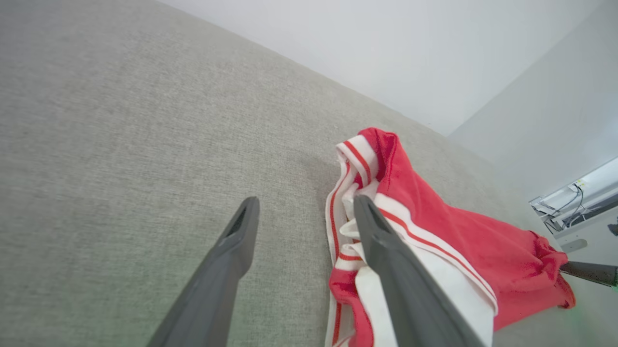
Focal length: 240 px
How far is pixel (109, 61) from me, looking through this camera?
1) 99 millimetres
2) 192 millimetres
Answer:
2) 192 millimetres
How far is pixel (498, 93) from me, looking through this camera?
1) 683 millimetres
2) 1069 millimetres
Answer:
1) 683 millimetres
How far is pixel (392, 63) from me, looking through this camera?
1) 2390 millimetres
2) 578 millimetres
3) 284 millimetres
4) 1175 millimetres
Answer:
2) 578 millimetres
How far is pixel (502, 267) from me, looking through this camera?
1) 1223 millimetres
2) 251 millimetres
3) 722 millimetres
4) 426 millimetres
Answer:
2) 251 millimetres
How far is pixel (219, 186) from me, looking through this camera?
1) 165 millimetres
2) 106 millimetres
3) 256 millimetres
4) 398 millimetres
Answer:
1) 165 millimetres
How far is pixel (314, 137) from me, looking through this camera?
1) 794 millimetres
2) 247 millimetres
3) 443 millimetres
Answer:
2) 247 millimetres
